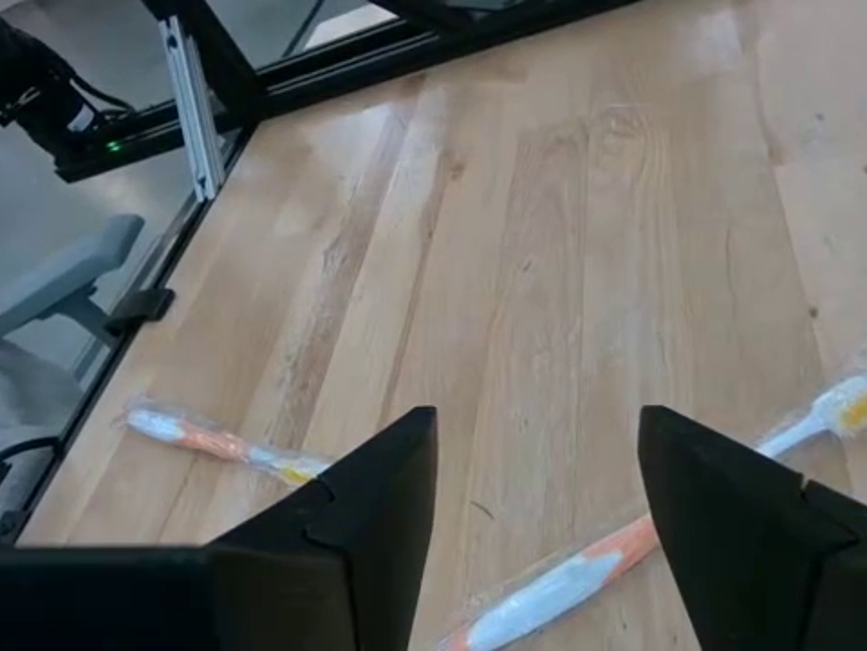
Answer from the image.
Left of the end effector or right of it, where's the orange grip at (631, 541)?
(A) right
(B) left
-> (A)
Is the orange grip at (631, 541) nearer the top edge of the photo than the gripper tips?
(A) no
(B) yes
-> (A)
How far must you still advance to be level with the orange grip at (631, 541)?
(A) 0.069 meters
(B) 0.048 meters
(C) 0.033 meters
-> (A)
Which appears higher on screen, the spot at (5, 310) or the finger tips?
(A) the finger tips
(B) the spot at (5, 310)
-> (B)
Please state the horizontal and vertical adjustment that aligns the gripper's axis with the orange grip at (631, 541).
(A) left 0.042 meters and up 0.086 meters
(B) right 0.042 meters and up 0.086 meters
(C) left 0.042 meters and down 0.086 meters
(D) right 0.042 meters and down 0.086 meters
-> (D)
